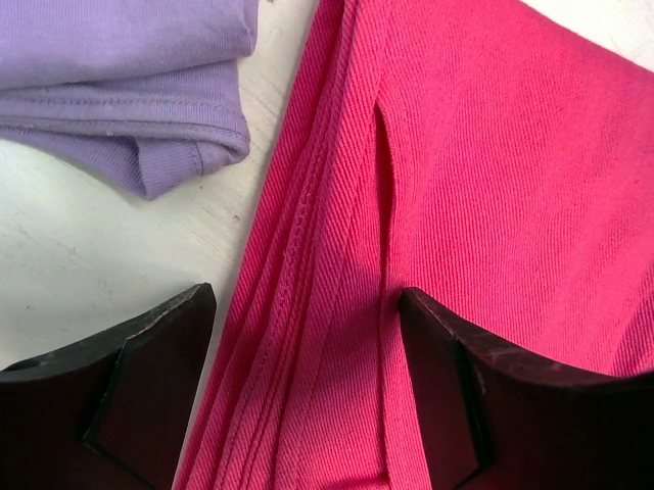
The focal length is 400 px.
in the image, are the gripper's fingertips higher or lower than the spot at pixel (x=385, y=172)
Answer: lower
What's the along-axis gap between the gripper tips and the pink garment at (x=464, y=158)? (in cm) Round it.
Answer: 3
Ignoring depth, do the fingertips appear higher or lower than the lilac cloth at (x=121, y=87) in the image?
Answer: lower
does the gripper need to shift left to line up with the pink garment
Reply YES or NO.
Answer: NO
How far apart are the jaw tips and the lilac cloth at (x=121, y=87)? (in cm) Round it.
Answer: 9
